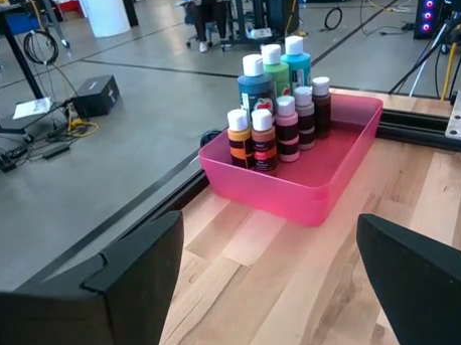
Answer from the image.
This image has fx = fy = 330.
Considering only straight-line distance, is the flat pink tray at pixel (319,190) within 44cm of the gripper's fingertips? True or false?
true
How far should the flat pink tray at pixel (319,190) move left/right, up/down and forward/back, in the camera's frame, to reach where the small white-capped paint bottles at pixel (287,129) is? Report lengths in cm.
left by 1.7cm, then up by 8.2cm, then forward by 12.9cm
